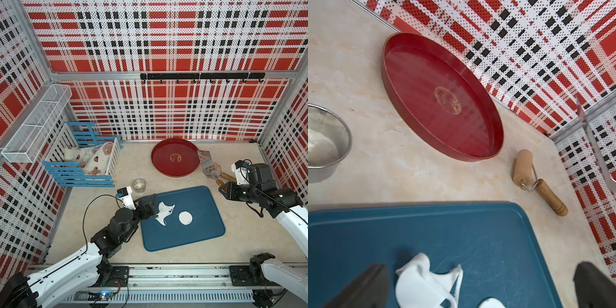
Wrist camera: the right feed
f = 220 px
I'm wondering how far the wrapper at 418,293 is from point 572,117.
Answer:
It comes to 817 millimeters.
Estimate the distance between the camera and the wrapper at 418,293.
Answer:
225 millimeters, roughly.
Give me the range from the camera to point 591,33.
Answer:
Roughly 584 millimeters from the viewpoint.
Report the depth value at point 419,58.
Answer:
The depth is 481 millimeters.
